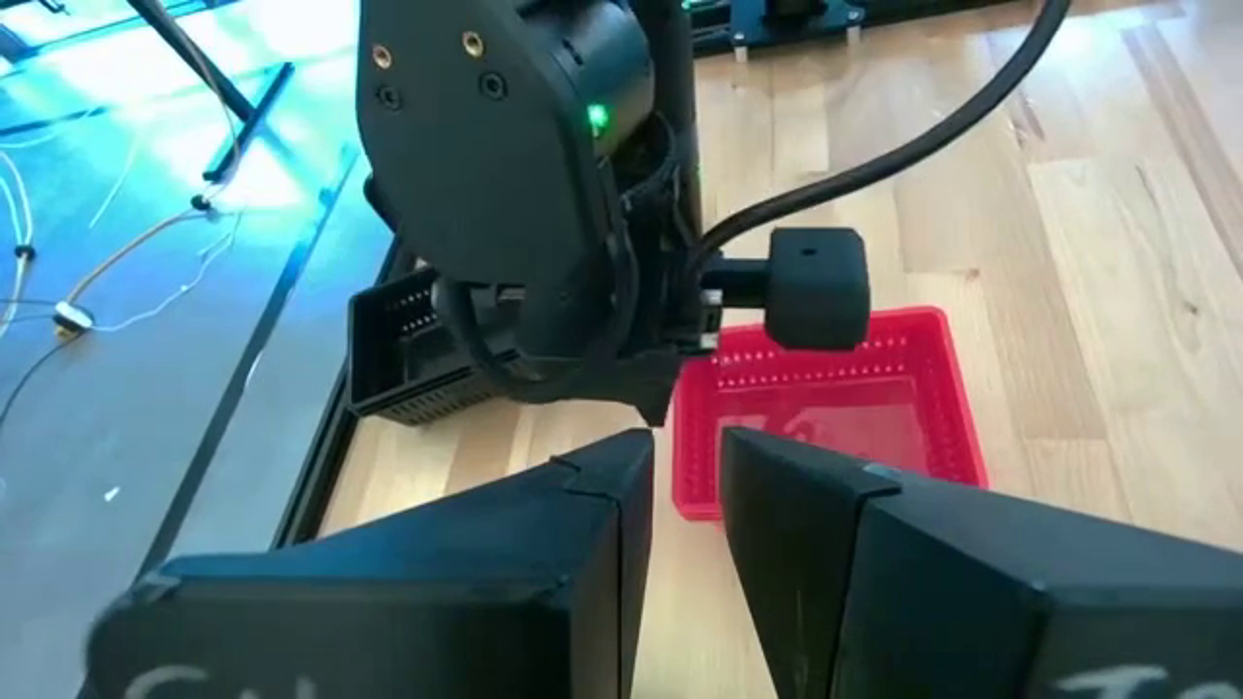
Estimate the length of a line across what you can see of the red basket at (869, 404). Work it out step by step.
True size ≈ 15.4 cm
Opposite edges: (674, 429), (963, 394)
Size in the image = √((963 − 674)² + (429 − 394)²) = 291 px
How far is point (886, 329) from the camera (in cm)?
36.1
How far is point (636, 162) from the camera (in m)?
0.220
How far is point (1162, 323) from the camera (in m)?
0.380
